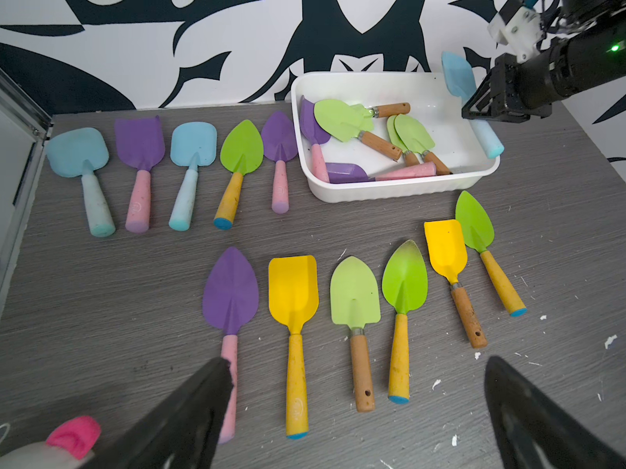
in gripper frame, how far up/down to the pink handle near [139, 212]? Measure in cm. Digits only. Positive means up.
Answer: -6.3
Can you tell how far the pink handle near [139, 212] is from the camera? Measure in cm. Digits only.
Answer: 36.9
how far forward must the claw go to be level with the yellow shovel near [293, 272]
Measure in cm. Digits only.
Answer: 24.2
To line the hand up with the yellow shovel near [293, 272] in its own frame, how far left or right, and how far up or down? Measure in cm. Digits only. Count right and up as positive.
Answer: (-8.2, -13.5)
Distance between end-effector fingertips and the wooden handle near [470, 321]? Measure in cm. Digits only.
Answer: 33.5
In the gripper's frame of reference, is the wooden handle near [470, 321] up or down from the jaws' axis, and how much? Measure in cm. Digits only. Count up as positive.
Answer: -19.4
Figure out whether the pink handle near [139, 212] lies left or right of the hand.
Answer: left
